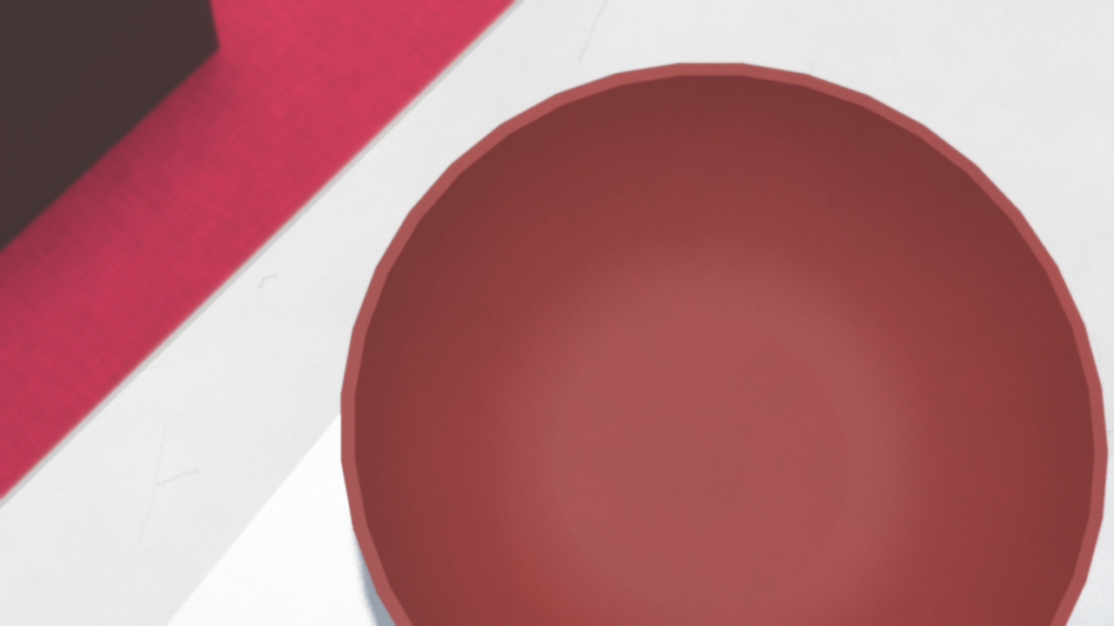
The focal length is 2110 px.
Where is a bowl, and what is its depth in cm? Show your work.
Location: (721, 374)
Edge pixels: (349, 344), (1090, 344)
Span in pixels = 1090 − 349 = 741 px
Physical span ≈ 15.9 cm
Depth = focal length × physical span ÷ span in pixels = 2110 × 15.9 ÷ 741 = 45.3 cm
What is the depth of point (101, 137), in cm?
125.4
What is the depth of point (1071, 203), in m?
0.512
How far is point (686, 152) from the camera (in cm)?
48.1
